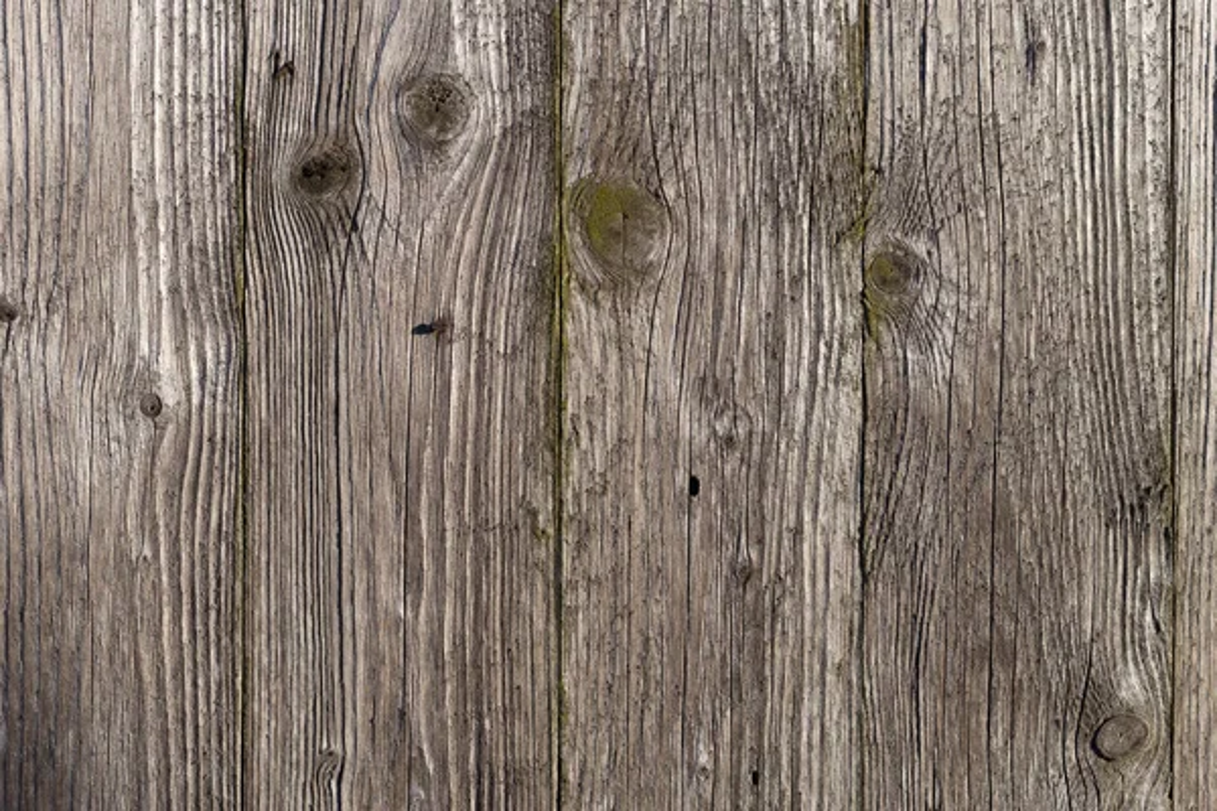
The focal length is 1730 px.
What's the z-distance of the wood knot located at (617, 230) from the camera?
78 cm
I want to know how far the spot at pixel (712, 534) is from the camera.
78 cm
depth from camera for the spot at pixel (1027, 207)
77 cm
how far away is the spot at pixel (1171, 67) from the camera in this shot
76 cm
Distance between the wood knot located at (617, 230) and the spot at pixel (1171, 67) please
25 cm
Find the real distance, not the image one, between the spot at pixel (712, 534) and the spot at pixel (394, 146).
23 cm
